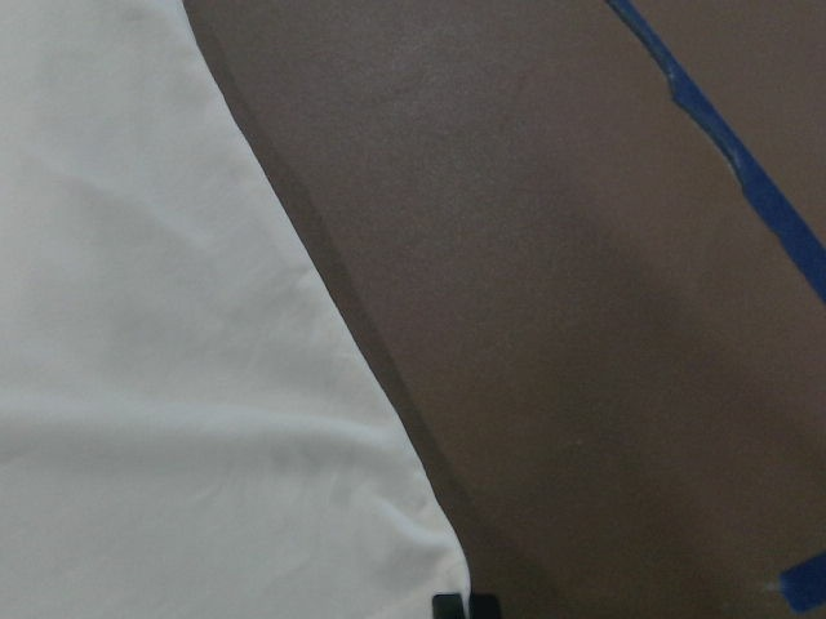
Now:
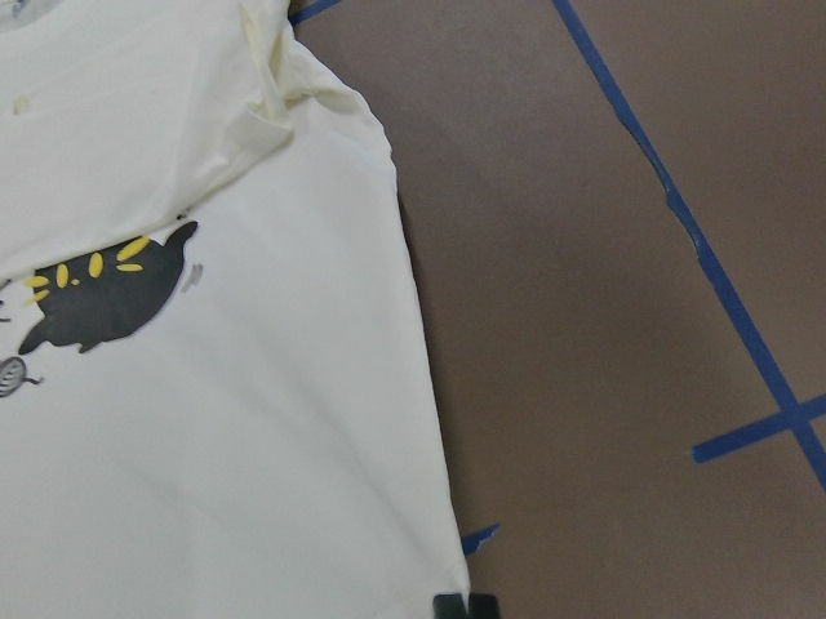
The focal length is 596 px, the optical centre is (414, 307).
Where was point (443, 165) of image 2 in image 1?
[278, 58]
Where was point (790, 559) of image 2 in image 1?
out of view
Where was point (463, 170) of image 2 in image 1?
[313, 64]
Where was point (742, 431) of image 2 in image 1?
out of view
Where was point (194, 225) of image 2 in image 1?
out of view
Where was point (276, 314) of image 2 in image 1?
out of view
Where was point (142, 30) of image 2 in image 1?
out of view
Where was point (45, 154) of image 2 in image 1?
out of view
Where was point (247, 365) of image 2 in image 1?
out of view
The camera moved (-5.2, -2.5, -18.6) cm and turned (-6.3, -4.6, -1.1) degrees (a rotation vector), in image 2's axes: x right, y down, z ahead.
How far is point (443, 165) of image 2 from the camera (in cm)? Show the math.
Match in image 1: (278, 58)
Lens distortion: small
Corrected for the turn = (278, 58) rotated by (6.3, 4.6, 1.1) degrees = (327, -21)
Disparity in y = -21 − 165 = -186 px
Pixels from centre = -21 − 307 = -328 px
Depth = (focal length × move down − pixels from centre × move ahead) / disparity = (596 × (-2.5) − (-328) × (-18.6)) / (-186) = (-1490 − 6100.8) / (-186) = -7590.8 / (-186) = 40.8 cm
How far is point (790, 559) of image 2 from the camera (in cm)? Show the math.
Match in image 1: out of view, so can't triangulate
Depth by eye ≈ 31.7 cm
